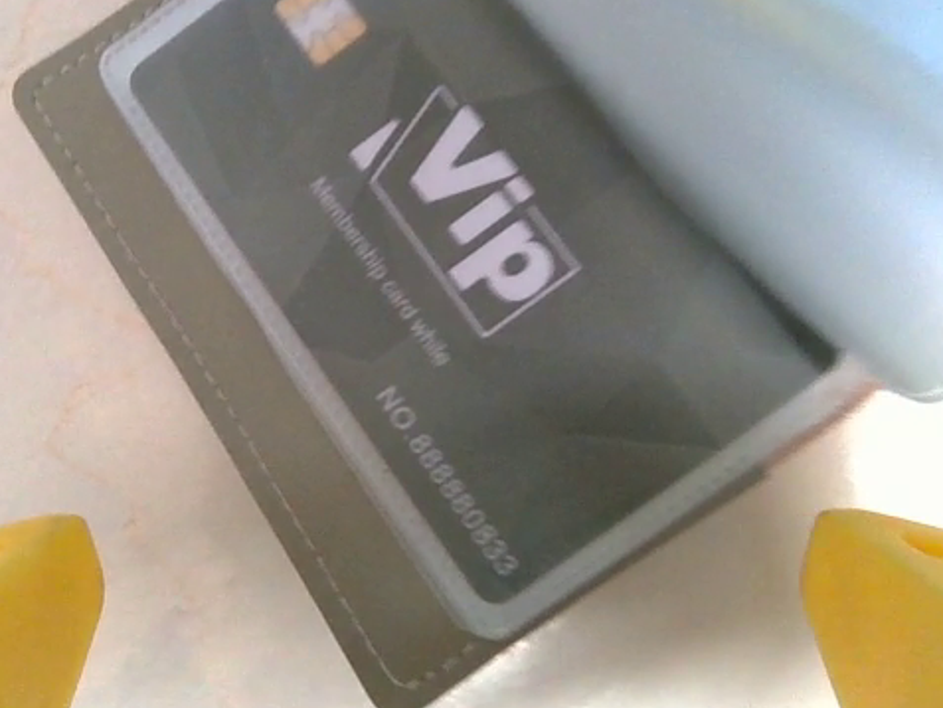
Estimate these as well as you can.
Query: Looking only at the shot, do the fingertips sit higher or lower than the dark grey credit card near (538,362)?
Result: lower
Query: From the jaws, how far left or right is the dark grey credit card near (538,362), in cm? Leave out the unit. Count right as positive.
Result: 1.2
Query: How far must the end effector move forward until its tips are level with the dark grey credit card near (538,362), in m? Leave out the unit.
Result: 0.018
